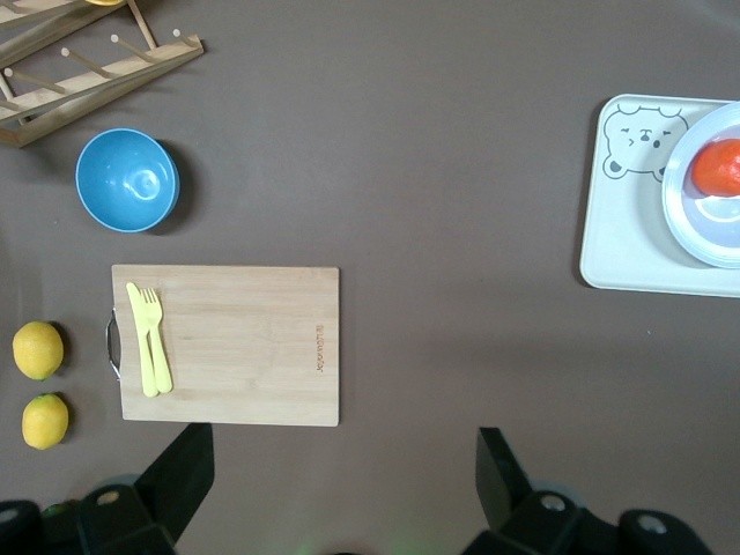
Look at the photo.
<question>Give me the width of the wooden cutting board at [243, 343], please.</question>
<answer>That'd be about 324 mm.</answer>
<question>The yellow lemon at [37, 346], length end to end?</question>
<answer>Best guess, 83 mm.</answer>
